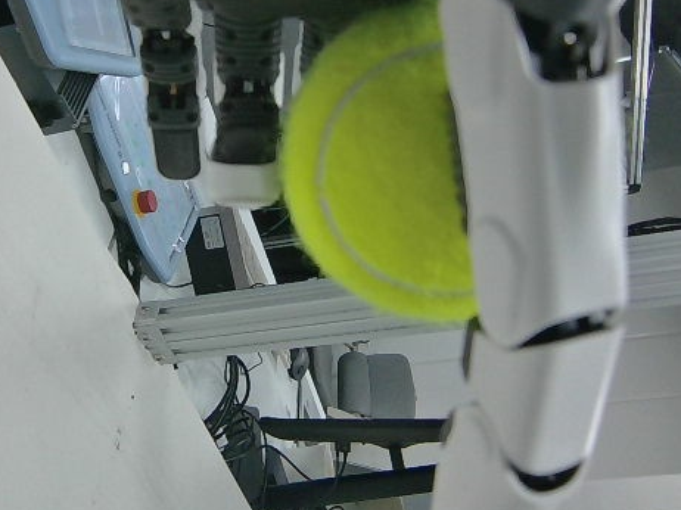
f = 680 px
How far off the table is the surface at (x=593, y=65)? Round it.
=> 13 inches
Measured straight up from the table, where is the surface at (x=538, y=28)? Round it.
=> 12 inches
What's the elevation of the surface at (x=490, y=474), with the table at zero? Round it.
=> 12 inches
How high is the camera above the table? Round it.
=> 12 inches
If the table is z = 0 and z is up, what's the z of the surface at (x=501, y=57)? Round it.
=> 12 inches
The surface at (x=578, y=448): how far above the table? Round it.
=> 12 inches
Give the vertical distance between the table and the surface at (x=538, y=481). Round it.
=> 12 inches
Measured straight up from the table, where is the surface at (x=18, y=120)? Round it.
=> 0 inches
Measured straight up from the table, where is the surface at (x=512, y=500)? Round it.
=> 12 inches
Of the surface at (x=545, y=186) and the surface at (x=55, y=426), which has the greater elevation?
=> the surface at (x=545, y=186)
